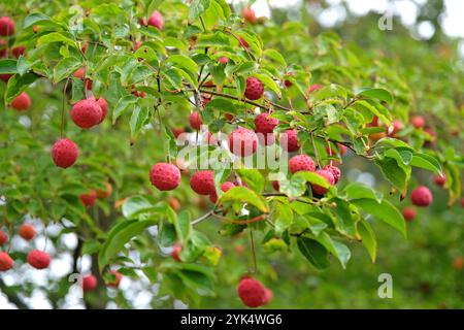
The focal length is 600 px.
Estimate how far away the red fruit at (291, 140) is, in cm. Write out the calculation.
Edge pixels: (289, 129), (294, 152)
Physical size ≈ 7.4 cm
Apparent size = sqrt((294 - 289)^2 + (152 - 129)^2) = 24 px
Distance from the camera = focal length * physical size / apparent size = 600 * 7.4 / 24 = 185.0 cm
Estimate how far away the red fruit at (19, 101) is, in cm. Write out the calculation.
Edge pixels: (11, 103), (31, 103)
Physical size ≈ 9.6 cm
Apparent size = 31 - 11 = 20 px
Distance from the camera = focal length * physical size / apparent size = 600 * 9.6 / 20 = 288.0 cm
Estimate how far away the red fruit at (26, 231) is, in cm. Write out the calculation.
Edge pixels: (18, 232), (36, 232)
Physical size ≈ 9.8 cm
Apparent size = 36 - 18 = 18 px
Distance from the camera = focal length * physical size / apparent size = 600 * 9.8 / 18 = 326.7 cm
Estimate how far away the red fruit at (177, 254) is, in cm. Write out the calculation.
Edge pixels: (177, 245), (176, 261)
Physical size ≈ 7.6 cm
Apparent size = sqrt((177 - 176)^2 + (261 - 245)^2) = 16 px
Distance from the camera = focal length * physical size / apparent size = 600 * 7.6 / 16 = 285.0 cm
